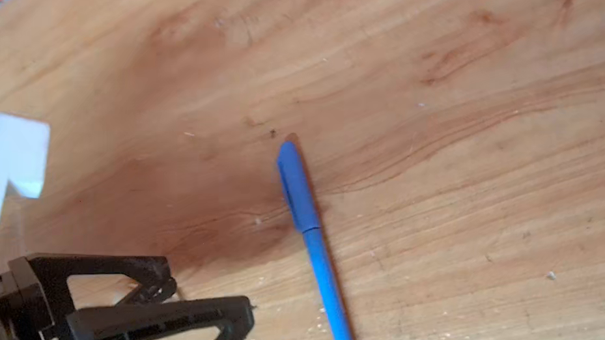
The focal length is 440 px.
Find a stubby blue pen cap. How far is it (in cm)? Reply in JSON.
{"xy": [296, 188], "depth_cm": 27.8}
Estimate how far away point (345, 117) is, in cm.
28.4
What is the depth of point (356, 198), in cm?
27.0
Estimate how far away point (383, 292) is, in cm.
25.2
